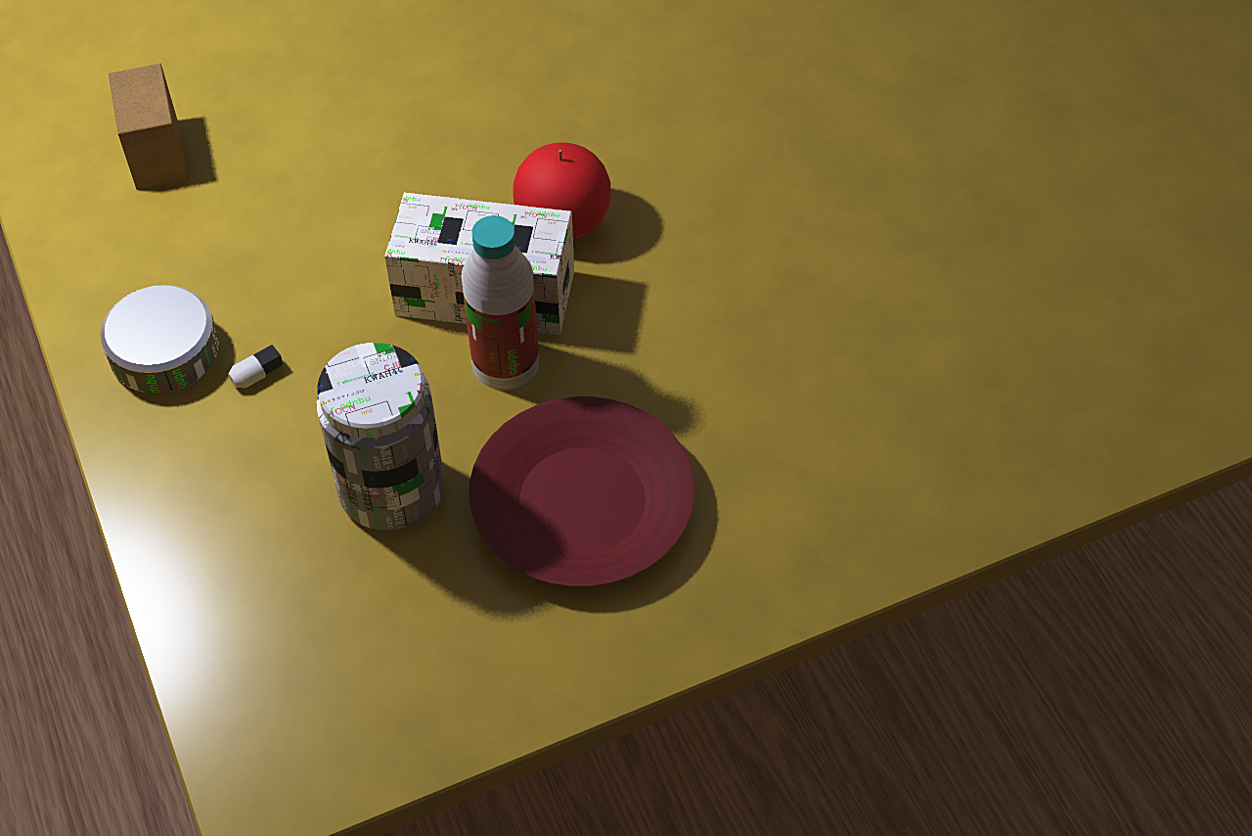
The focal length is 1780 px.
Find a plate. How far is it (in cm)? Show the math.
Position in the image: (581, 490)
Edge pixels: (469, 491), (693, 491)
Size in the image = 693 - 469 = 224 px
Actual size ~ 16.3 cm
Distance from the camera = focal length * actual size / size in the image = 1780 * 16.3 / 224 = 129.5 cm
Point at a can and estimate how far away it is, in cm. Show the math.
Position in the image: (159, 339)
Edge pixels: (107, 356), (213, 321)
Size in the image = sqrt((213 - 107)**2 + (356 - 321)**2) = 112 px
Actual size ~ 8.3 cm
Distance from the camera = focal length * actual size / size in the image = 1780 * 8.3 / 112 = 131.9 cm
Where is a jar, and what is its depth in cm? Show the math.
Position in the image: (380, 436)
Edge pixels: (327, 449), (435, 423)
Size in the image = sqrt((435 - 327)**2 + (449 - 423)**2) = 111 px
Actual size ~ 7.6 cm
Distance from the camera = focal length * actual size / size in the image = 1780 * 7.6 / 111 = 121.9 cm
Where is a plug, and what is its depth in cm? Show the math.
Position in the image: (255, 367)
Edge pixels: (231, 381), (280, 354)
Size in the image = sqrt((280 - 231)**2 + (381 - 354)**2) = 56 px
Actual size ~ 4.2 cm
Distance from the camera = focal length * actual size / size in the image = 1780 * 4.2 / 56 = 133.5 cm
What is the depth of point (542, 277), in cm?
134.1
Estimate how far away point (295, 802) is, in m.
1.17
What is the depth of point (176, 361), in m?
1.34
